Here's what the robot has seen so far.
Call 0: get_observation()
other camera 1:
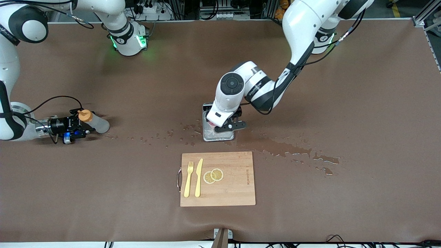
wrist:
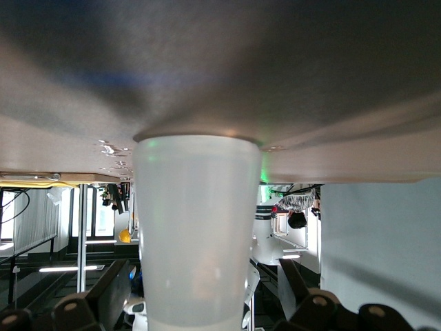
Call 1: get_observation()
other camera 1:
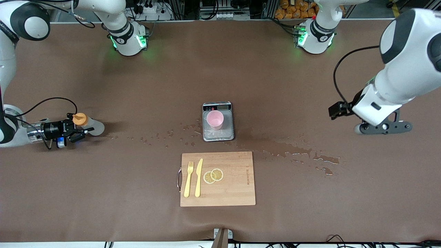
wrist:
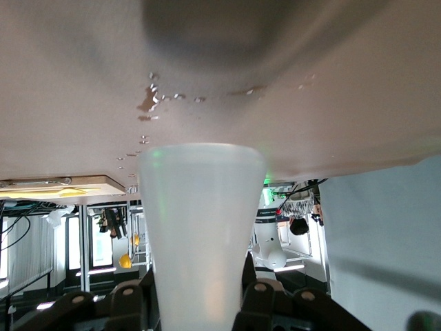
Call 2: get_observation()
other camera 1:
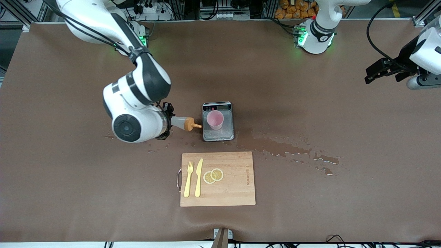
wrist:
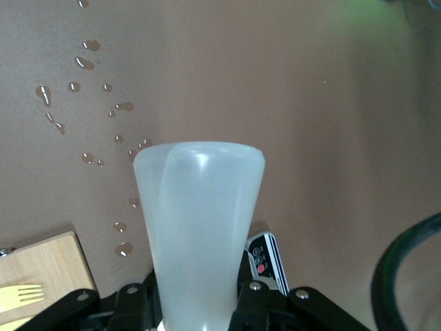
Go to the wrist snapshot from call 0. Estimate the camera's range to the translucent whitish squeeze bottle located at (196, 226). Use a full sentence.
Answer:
The translucent whitish squeeze bottle located at (196, 226) has a depth from the camera of 0.118 meters.
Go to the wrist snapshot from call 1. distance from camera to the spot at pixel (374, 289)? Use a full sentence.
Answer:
Seen from the camera, the spot at pixel (374, 289) lies at a depth of 1.689 meters.
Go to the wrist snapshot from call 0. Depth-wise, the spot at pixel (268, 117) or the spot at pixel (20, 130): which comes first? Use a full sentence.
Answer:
The spot at pixel (268, 117) and the spot at pixel (20, 130) differ in depth, and the closer of them is the spot at pixel (268, 117).
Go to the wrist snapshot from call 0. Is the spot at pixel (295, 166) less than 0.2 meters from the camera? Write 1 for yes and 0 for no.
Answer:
0
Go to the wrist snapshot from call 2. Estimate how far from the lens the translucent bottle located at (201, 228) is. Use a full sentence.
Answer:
Along the camera's viewing axis, the translucent bottle located at (201, 228) is 0.114 meters out.
